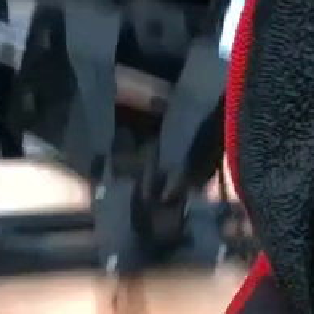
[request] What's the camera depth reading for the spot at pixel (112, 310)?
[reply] 46.9 cm.
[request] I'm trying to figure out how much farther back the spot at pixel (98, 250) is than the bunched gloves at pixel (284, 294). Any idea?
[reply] 41.1 cm.
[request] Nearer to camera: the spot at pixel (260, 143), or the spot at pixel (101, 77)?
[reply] The spot at pixel (260, 143).
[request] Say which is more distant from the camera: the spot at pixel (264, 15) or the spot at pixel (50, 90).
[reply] The spot at pixel (50, 90).
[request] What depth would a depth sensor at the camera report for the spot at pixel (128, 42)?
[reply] 23.0 cm.
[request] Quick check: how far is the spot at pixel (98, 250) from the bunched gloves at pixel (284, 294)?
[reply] 42.3 cm.
